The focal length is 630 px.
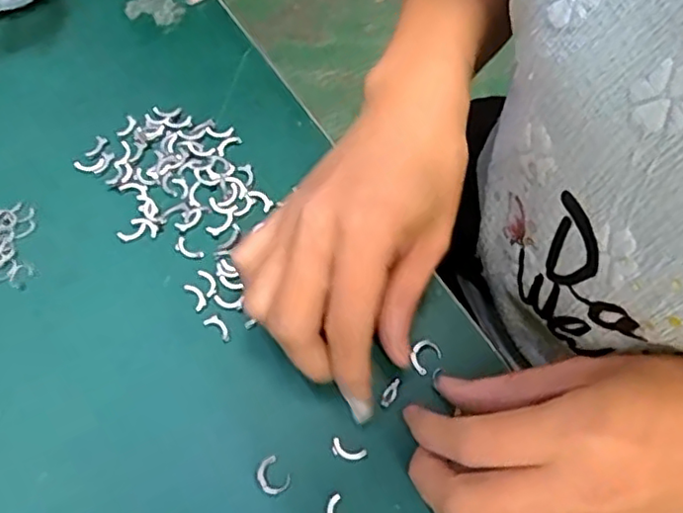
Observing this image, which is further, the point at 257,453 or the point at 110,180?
the point at 110,180

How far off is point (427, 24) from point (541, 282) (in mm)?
130

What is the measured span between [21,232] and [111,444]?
0.384ft

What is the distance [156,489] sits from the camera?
258 millimetres

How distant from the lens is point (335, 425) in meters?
0.265

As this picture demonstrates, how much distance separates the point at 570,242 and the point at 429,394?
0.291ft

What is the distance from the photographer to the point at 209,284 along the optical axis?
0.296 metres

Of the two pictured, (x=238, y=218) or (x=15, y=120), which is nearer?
(x=238, y=218)

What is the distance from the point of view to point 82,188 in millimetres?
325

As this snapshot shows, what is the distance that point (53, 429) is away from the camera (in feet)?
0.891

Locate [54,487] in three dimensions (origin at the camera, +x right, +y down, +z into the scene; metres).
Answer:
(-0.115, 0.093, 0.260)

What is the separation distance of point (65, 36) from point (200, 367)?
0.223m

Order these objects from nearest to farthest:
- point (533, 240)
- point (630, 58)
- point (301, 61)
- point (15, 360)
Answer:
point (630, 58)
point (533, 240)
point (15, 360)
point (301, 61)

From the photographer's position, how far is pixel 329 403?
269 millimetres

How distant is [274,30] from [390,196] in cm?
130.2

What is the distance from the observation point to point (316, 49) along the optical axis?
140.7 centimetres

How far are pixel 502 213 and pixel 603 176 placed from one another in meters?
0.067

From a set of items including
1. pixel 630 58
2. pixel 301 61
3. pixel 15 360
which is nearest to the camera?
pixel 630 58

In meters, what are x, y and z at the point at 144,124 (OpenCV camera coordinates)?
(-0.105, -0.071, 0.340)

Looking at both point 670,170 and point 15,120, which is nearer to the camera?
point 670,170

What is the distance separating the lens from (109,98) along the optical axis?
0.350 meters

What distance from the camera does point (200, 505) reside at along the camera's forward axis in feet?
0.833

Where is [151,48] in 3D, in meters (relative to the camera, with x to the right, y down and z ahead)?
(-0.111, -0.122, 0.372)
